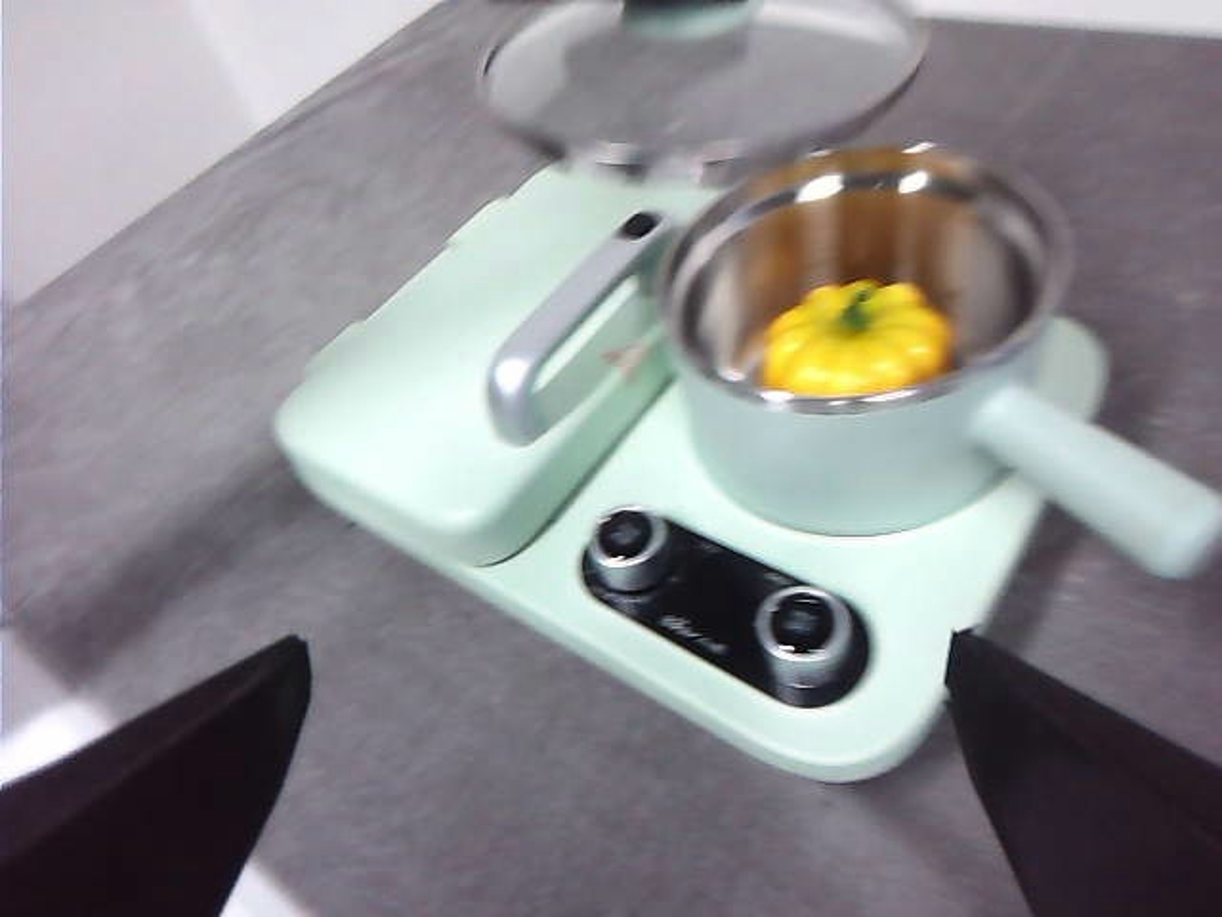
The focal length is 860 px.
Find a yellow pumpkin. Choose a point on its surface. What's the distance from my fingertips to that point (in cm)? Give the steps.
Where the fingertips would meet: pixel (633, 662), depth ≈ 12.3 cm
Yellow pumpkin: pixel (858, 339), depth ≈ 36.4 cm
Forward = object depth − fingertip depth = 36.4 − 12.3 = 24.1 cm
Right of the fingertips ≈ 9.7 cm
Down from the fingertips ≈ -7.9 cm
Straight-line distance = √(forward² + right² + down²) = √(24.1² + 9.7² + (-7.9)²) = 27.2 cm
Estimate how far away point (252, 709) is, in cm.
10.7
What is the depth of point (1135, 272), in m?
0.497
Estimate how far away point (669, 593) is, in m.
0.364
